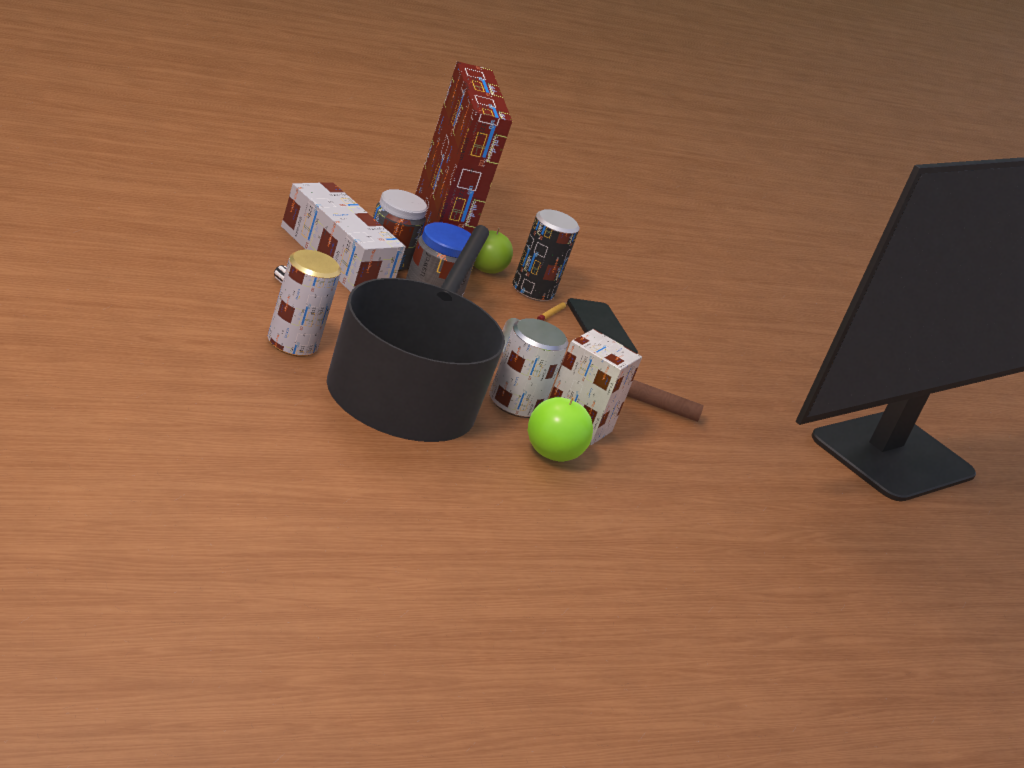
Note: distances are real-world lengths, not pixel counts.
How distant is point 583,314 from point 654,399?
0.23 meters

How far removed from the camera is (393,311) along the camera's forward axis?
219.2 centimetres

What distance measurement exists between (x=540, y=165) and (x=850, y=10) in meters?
2.04

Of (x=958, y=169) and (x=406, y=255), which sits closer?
(x=958, y=169)

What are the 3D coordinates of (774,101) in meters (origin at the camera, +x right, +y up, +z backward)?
(0.574, 0.618, -3.746)

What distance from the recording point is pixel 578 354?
216.6 centimetres

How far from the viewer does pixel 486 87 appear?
8.021 feet

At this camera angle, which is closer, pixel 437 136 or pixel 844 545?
pixel 844 545

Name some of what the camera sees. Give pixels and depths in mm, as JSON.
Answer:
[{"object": "can", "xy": [545, 255], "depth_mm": 2472}, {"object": "pot", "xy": [423, 329], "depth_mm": 2211}]

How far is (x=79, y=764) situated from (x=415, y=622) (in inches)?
16.49

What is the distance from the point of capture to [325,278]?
6.897 feet

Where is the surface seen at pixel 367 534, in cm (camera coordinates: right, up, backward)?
(-15.8, -16.5, -187.6)

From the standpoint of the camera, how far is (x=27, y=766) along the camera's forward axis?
143.6cm

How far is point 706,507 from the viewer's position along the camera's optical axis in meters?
2.15

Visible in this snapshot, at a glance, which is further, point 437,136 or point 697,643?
point 437,136

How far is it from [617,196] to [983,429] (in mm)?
754

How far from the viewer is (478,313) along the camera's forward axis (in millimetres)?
2172

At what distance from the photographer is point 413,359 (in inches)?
79.24
